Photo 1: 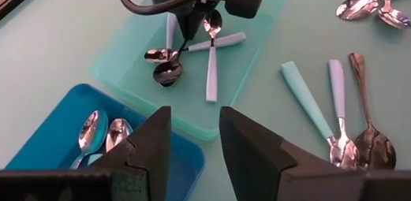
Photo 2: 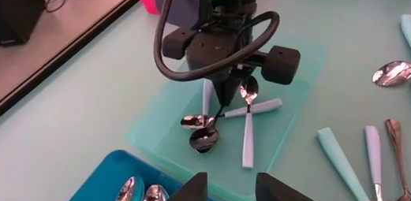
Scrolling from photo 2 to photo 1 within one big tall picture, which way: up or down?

Down

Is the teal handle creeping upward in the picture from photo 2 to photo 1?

Yes

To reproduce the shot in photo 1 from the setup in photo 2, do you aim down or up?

Down

